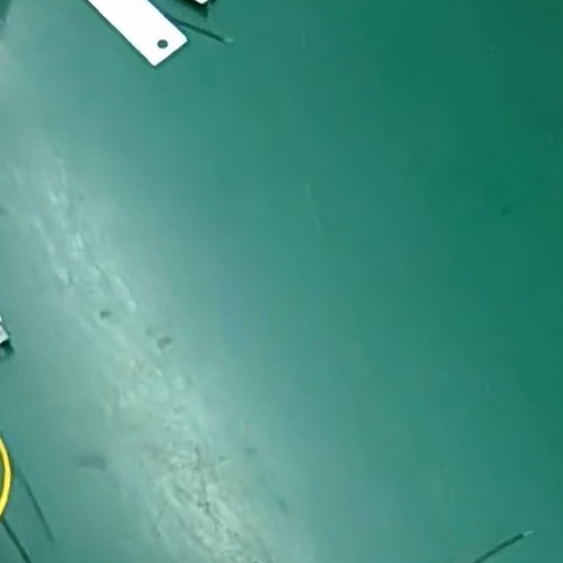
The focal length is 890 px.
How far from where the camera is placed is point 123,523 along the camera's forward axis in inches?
10.77

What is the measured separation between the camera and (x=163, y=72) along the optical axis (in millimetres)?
338

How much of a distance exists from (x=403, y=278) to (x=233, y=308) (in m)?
0.060

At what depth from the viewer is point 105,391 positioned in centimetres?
29.1

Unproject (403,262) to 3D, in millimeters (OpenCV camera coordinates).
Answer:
(42, -6, 315)

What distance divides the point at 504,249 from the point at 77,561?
179 mm

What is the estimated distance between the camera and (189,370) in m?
0.296

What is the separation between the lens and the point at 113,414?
287mm

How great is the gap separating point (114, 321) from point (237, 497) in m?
0.073

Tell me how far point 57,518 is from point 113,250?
0.094 metres

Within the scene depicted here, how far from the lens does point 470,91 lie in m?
0.338

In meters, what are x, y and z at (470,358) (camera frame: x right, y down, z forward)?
(0.064, 0.027, 0.303)

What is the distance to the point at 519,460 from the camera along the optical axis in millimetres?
289

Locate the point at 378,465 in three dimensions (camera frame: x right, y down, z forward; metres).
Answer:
(0.032, 0.061, 0.288)

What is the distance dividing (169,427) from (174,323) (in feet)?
0.120

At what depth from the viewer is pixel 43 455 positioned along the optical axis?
0.280m

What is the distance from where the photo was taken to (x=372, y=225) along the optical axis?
32.1 centimetres

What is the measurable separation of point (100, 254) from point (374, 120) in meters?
0.111
